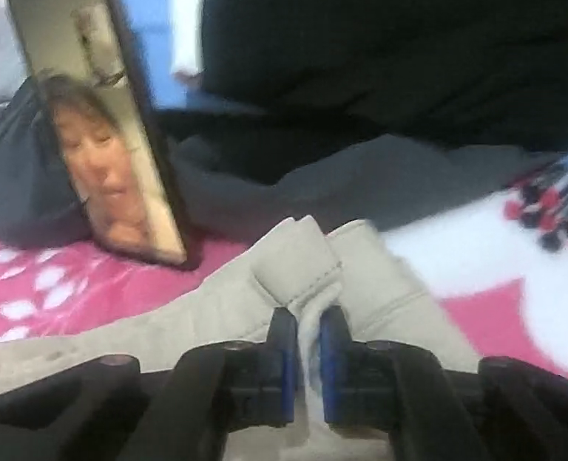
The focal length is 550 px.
**Determine the additional camera distance of pixel column 44, row 44 over pixel column 35, row 348. (Unit: m)**
0.047 metres

**In this picture, how far from the camera is pixel column 14, row 444 in m?**
0.059 metres

**At what distance from the camera does pixel column 293, row 139 appear in m?**
0.243 metres

**How far would I have to move to get from pixel column 44, row 44 to pixel column 293, row 139 in a straight line in m?**
0.127 metres

**Which is nearer to us in this shot, pixel column 47, row 207 or pixel column 433, row 267?**
pixel column 433, row 267

**What's the depth to pixel column 506, row 327 in m?**
0.211 metres

